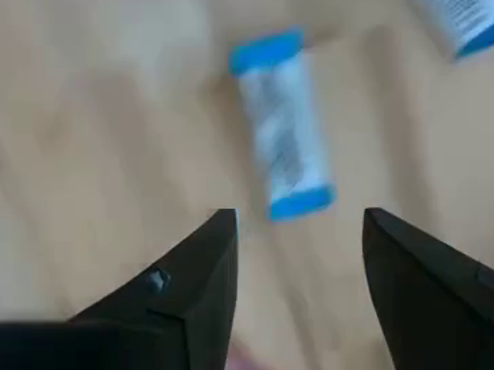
<question>How big is the gap between the gripper tips and the blue-and-white candy bar? I need it in inches. Answer in JSON.</question>
<answer>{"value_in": 4.6}</answer>
